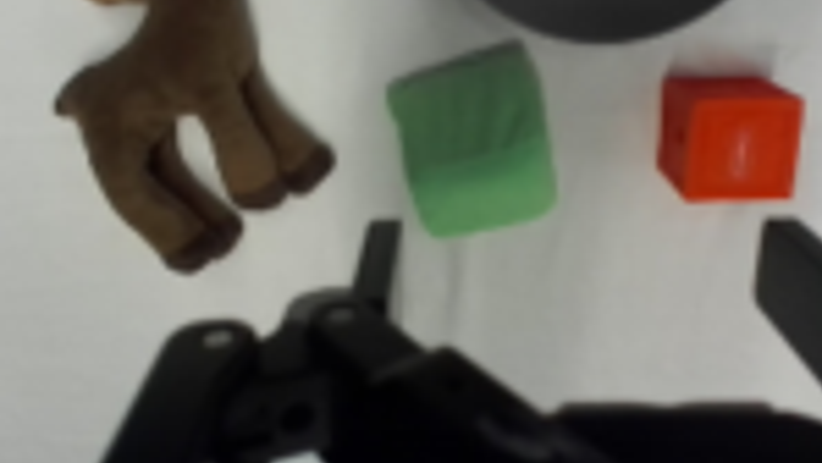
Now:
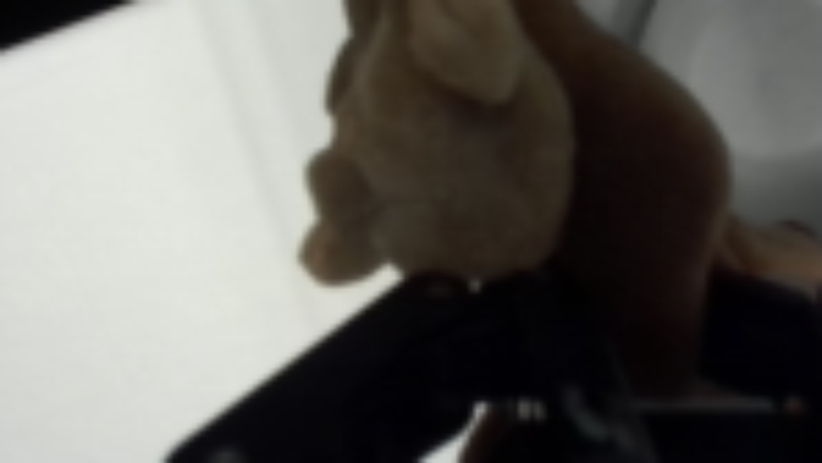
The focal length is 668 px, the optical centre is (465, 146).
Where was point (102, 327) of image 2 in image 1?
out of view
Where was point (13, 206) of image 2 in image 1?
out of view
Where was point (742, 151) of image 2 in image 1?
out of view
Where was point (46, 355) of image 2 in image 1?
out of view
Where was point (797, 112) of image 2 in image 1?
out of view
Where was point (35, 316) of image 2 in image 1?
out of view
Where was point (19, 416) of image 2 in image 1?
out of view
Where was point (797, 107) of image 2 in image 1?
out of view
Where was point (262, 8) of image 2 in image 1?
out of view
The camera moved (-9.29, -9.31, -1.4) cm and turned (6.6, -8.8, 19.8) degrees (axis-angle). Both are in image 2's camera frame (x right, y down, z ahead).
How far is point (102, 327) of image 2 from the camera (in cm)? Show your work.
In image 1: out of view, so can't triangulate
Estimated depth ≈ 42.3 cm
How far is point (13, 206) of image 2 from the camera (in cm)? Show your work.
In image 1: out of view, so can't triangulate
Estimated depth ≈ 40.8 cm
